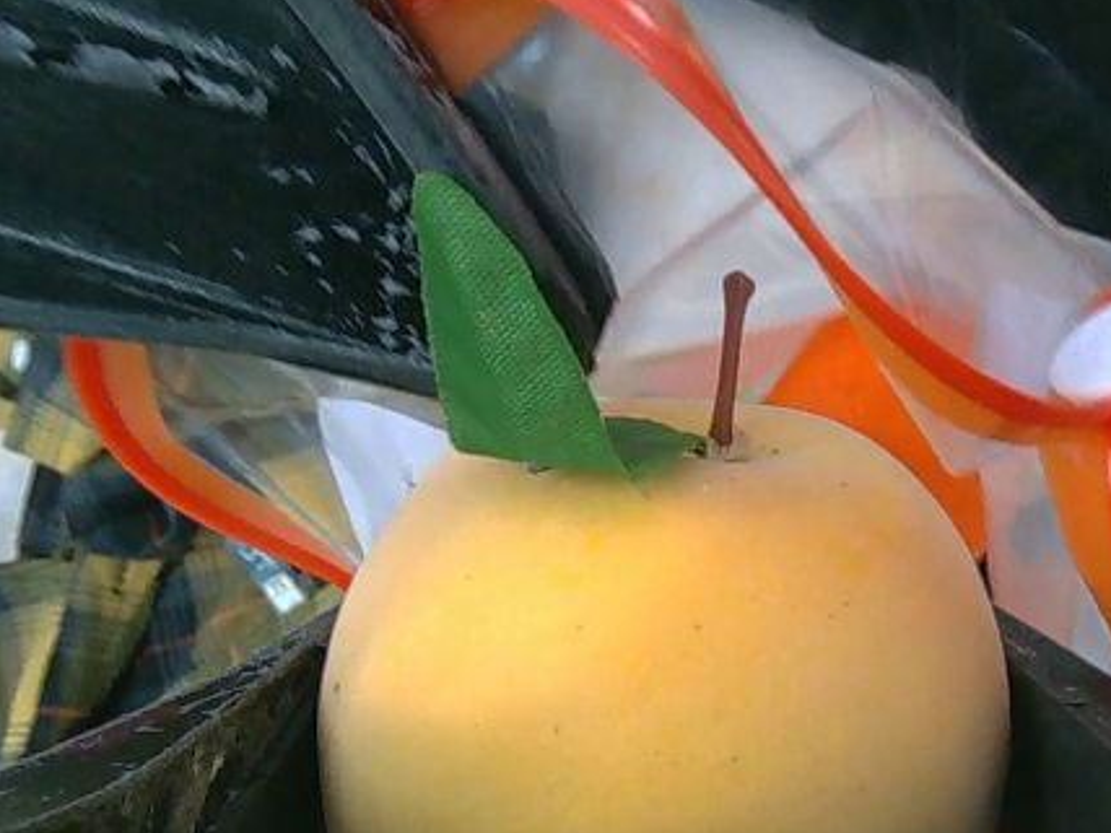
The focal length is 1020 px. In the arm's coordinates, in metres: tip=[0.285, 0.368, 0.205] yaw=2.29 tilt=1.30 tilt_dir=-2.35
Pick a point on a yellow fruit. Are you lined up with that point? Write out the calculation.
Yellow fruit: at (665, 733)
Spot straight below the gripper: (677, 626)
Gap right in the image ≈ 0.014 m
Gap up in the image ≈ -0.025 m
Image right, in the arm's axes = (cos(yaw), sin(yaw)) = (cos(2.29), sin(2.29)) = (-0.659, 0.752)
Image up, in the arm's axes = (-sin(yaw), cos(yaw)) = (-0.752, -0.659)
Move = gap right × image right + gap up × image up = 0.014 × (-0.659, 0.752) + (-0.025) × (-0.752, -0.659) = (0.010, 0.027) m
Goal = tip + move = (0.285, 0.368) + (0.010, 0.027) = (0.295, 0.395) m
Length of the move = √(0.010² + 0.027²) = 0.029 m
Lined up (within 0.02 m)? 0.029 ≥ 0.02, so no
